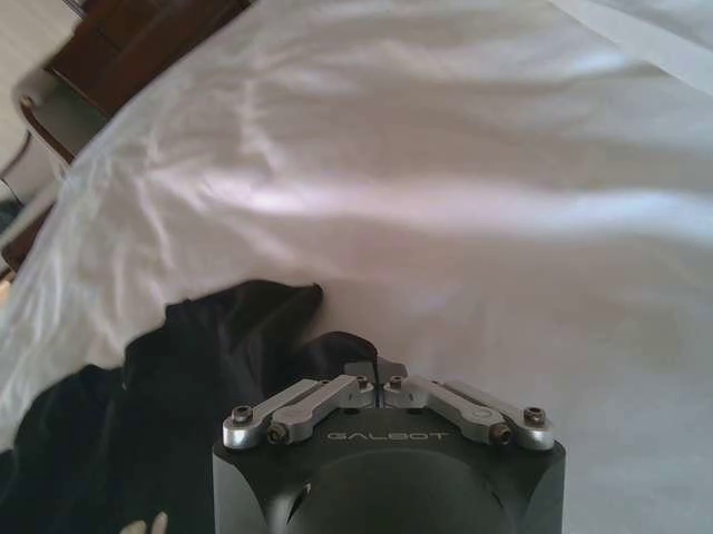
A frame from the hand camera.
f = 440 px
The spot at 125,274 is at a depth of 59.3 cm.
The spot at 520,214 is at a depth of 26.6 cm.
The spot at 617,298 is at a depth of 20.5 cm.
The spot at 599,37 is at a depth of 30.4 cm.
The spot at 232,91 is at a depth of 76.1 cm.
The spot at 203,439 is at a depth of 33.4 cm.
